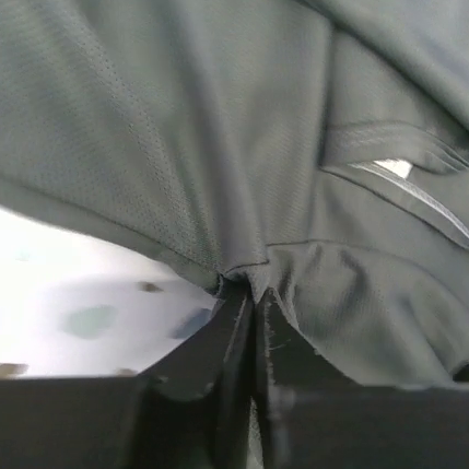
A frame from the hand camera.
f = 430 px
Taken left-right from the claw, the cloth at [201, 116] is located 0.6 inches left.
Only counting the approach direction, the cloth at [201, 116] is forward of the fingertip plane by 1.0 inches.
